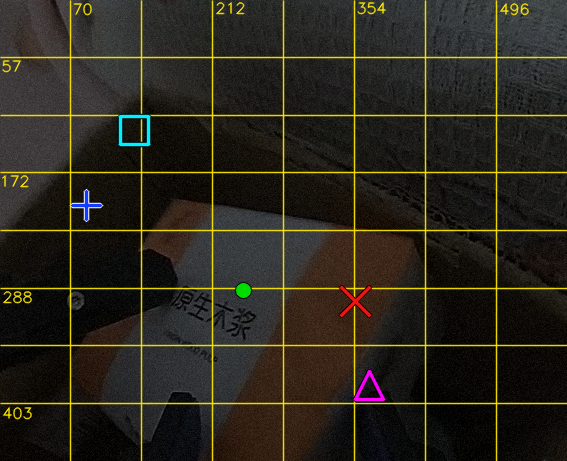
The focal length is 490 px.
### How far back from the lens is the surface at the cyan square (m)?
0.225 m.

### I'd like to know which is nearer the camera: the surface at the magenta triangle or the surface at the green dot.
The surface at the magenta triangle.

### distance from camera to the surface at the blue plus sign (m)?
0.227 m.

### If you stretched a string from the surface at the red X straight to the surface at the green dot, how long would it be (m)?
0.035 m.

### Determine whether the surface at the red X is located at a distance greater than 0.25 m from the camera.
No.

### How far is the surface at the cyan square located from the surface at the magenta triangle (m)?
0.163 m.

